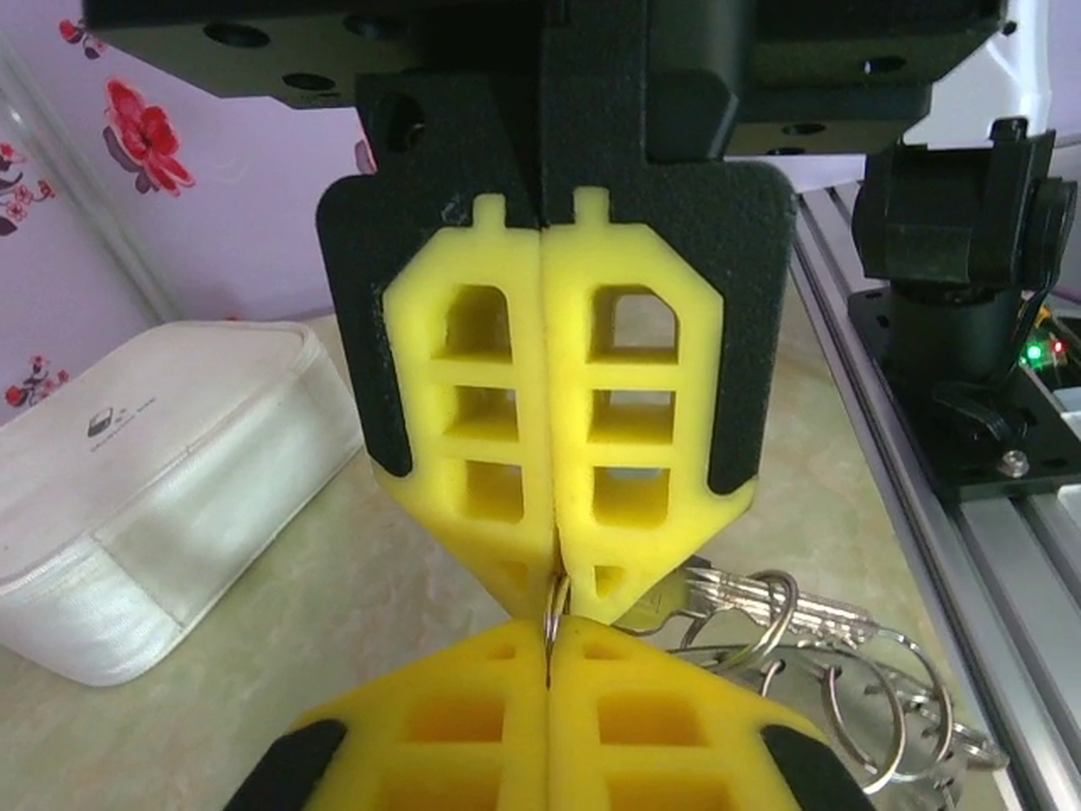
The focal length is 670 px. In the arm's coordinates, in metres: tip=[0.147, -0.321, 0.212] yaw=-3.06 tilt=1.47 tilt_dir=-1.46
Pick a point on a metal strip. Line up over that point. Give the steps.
Metal strip: at (1015, 663)
Going straight down, the gripper lands at: (548, 612)
Error right in the image: about 0.133 m
Error up in the image: about 0.097 m, after correcting for the viewing angle (in raw pixels, the point is below the landing spot)
Image right, in the arm's axes = (cos(yaw), sin(yaw)) = (cos(-3.06), sin(-3.06)) = (-0.997, -0.082)
Image up, in the arm's axes = (-sin(yaw), cos(yaw)) = (0.082, -0.997)
Move = error right * image right + error up * image up = 0.133 * (-0.997, -0.082) + 0.097 * (0.082, -0.997) = (-0.125, -0.108) m
New position = tip + move = (0.147, -0.321) + (-0.125, -0.108) = (0.022, -0.429) m
Length of the move = sqrt((-0.125)^2 + (-0.108)^2) = 0.165 m
Already lined up (within 0.02 m)? 0.165 >= 0.02, so no
